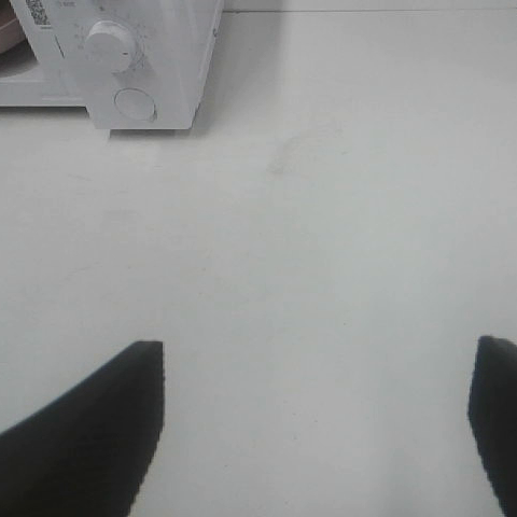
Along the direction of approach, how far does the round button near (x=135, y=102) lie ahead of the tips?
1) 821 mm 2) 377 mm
2) 377 mm
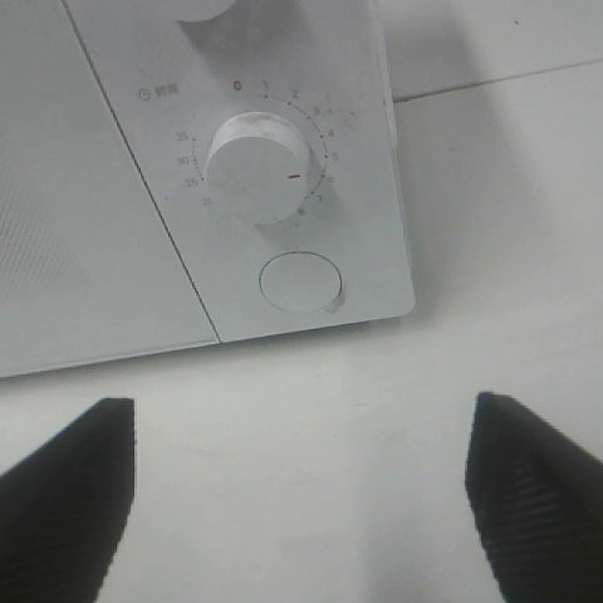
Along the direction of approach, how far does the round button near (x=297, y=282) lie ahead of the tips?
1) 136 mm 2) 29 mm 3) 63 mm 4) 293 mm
1) 136 mm
